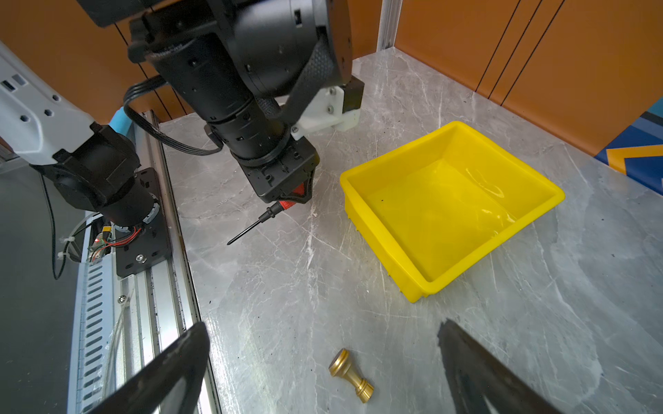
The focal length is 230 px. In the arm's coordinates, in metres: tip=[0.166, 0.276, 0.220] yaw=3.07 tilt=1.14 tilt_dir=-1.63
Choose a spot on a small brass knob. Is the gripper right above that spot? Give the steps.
Small brass knob: pixel (342, 368)
Going straight down, the gripper lands at: (328, 371)
Gap right in the picture ~ 0.014 m
Gap up in the picture ~ 0.002 m
Picture right, in the arm's axes = (cos(yaw), sin(yaw)) = (cos(3.07), sin(3.07)) = (-0.997, 0.072)
Picture up, in the arm's axes = (-sin(yaw), cos(yaw)) = (-0.072, -0.997)
Move = gap right * picture right + gap up * picture up = 0.014 * (-0.997, 0.072) + 0.002 * (-0.072, -0.997) = (-0.014, -0.001) m
Goal = tip + move = (0.166, 0.276) + (-0.014, -0.001) = (0.152, 0.275) m
Length of the move = sqrt((-0.014)**2 + (-0.001)**2) = 0.014 m
Lined up (within 0.02 m)? 0.014 < 0.02, so yes
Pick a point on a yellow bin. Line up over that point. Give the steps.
Yellow bin: pixel (440, 199)
Going straight down, the gripper lands at: (328, 371)
Gap right in the picture ~ 0.193 m
Gap up in the picture ~ 0.221 m
Picture right, in the arm's axes = (cos(yaw), sin(yaw)) = (cos(3.07), sin(3.07)) = (-0.997, 0.072)
Picture up, in the arm's axes = (-sin(yaw), cos(yaw)) = (-0.072, -0.997)
Move = gap right * picture right + gap up * picture up = 0.193 * (-0.997, 0.072) + 0.221 * (-0.072, -0.997) = (-0.208, -0.206) m
Goal = tip + move = (0.166, 0.276) + (-0.208, -0.206) = (-0.042, 0.070) m
Length of the move = sqrt((-0.208)**2 + (-0.206)**2) = 0.293 m
Lined up before the move (within 0.02 m)? 0.293 >= 0.02, so no
